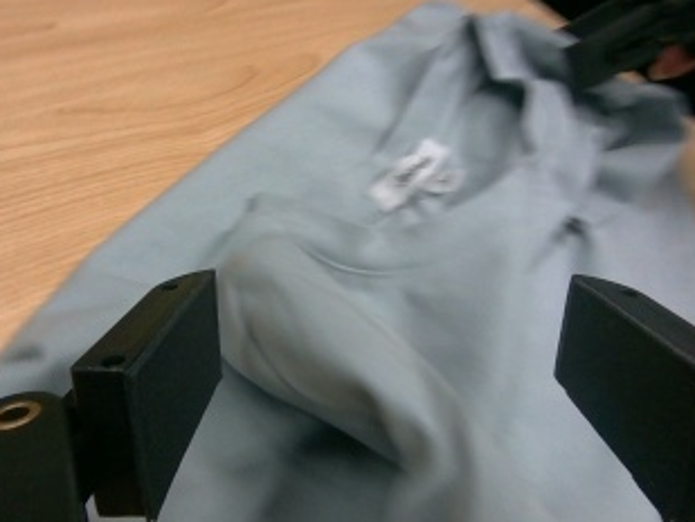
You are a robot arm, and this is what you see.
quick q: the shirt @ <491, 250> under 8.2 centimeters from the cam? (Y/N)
N
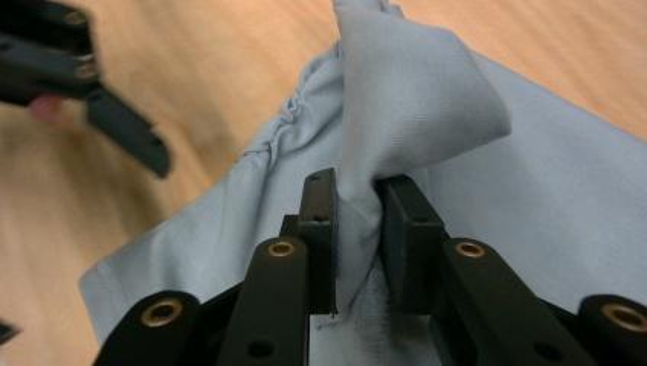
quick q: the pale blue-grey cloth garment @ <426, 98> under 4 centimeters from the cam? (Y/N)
N
